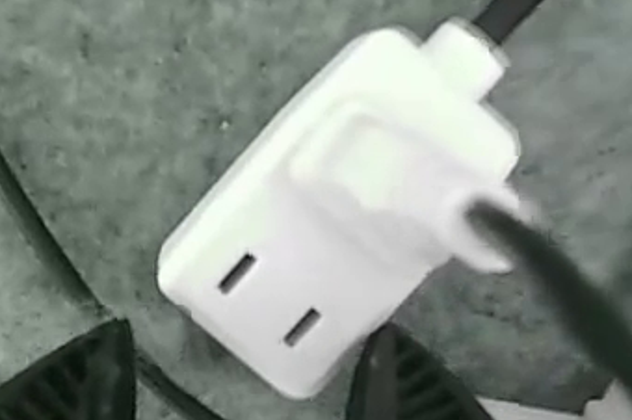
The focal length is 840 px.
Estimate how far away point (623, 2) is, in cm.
13.1
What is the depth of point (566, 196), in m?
0.136
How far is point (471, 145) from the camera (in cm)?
11.2
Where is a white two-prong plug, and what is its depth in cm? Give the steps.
Pixel: (333, 216)
Opposite edges: (232, 350), (480, 101)
Size in the image = √((480 - 232)² + (350 - 101)²) = 351 px
True size ≈ 5.1 cm
Distance from the camera = focal length × true size / size in the image = 840 × 5.1 / 351 = 12.2 cm
